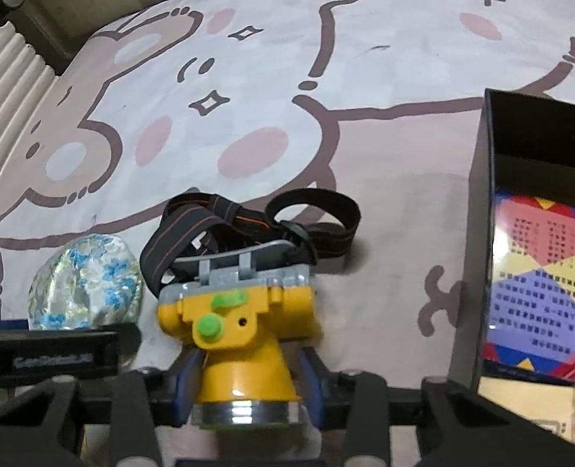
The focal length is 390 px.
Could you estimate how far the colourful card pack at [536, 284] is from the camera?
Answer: Maybe 6.0 inches.
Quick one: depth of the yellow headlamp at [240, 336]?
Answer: Estimated at 5.2 inches.
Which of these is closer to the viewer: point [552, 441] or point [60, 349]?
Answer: point [552, 441]
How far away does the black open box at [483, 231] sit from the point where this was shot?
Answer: I'd say 5.4 inches.
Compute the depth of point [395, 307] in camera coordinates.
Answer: Maybe 7.4 inches.
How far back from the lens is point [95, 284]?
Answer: It's 8.1 inches away.
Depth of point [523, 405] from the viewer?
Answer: It's roughly 5.0 inches from the lens.
